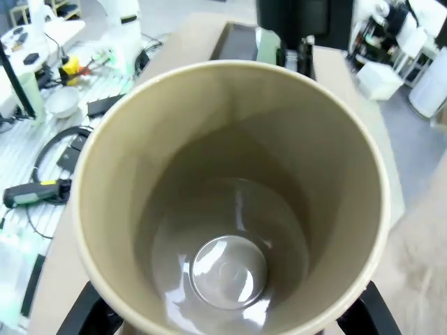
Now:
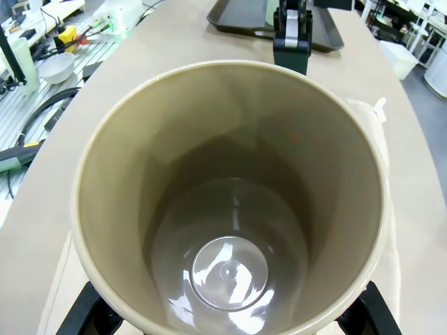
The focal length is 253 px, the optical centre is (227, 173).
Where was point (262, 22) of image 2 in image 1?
hidden
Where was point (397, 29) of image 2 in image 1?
[385, 50]
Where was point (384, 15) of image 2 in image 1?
[374, 34]
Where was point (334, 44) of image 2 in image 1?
hidden
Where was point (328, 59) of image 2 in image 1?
hidden
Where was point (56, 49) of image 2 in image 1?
[60, 79]
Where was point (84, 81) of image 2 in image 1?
[91, 118]
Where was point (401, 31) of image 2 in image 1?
[389, 51]
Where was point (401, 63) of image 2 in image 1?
[386, 84]
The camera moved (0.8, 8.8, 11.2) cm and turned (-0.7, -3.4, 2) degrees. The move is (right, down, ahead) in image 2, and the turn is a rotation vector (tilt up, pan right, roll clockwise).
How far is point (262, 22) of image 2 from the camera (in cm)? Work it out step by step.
Same point in image 1: hidden, so can't triangulate
Depth by eye ~ 48.5 cm
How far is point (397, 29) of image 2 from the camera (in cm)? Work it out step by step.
Same point in image 1: (385, 50)
Lens distortion: too large to triangulate
Depth by eye ~ 200.7 cm
